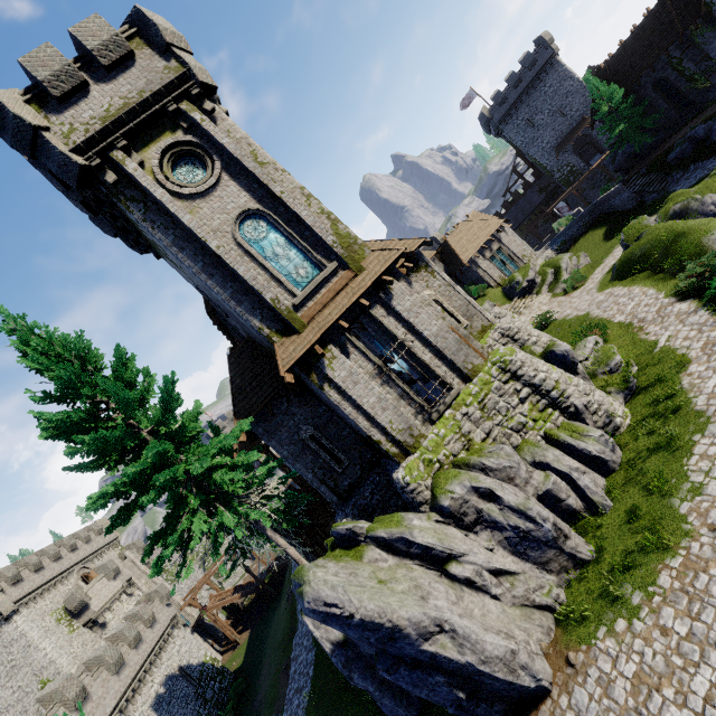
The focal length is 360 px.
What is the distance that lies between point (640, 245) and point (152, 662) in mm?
46679

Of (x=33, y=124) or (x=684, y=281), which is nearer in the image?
(x=33, y=124)

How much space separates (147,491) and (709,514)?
51.1 feet

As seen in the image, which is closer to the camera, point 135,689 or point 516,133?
point 135,689

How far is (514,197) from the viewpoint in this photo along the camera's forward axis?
58.1 m

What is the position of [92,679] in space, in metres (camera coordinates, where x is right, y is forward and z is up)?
(-18.08, 24.36, -21.89)

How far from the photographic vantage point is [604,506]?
37.6ft

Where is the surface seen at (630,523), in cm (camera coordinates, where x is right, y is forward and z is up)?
(806, 1059, -488)

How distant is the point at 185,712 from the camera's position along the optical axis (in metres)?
28.3

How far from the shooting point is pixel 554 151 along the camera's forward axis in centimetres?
5191

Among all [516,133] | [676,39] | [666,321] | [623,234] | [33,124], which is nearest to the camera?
[33,124]

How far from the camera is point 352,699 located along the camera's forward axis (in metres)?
19.3

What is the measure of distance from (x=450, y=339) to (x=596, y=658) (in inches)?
404

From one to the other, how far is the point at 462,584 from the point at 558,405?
292 inches

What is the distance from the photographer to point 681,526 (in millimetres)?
9422

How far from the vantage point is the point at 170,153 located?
47.2ft

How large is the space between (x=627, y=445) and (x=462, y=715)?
9.98 m

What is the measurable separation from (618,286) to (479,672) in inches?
823

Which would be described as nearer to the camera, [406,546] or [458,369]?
[406,546]

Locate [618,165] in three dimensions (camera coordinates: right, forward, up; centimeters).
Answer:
(2611, 3594, 1937)

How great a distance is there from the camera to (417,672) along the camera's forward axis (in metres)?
10.2

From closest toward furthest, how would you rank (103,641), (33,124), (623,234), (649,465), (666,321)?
(649,465)
(33,124)
(666,321)
(623,234)
(103,641)

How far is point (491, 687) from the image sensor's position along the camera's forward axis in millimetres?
9398
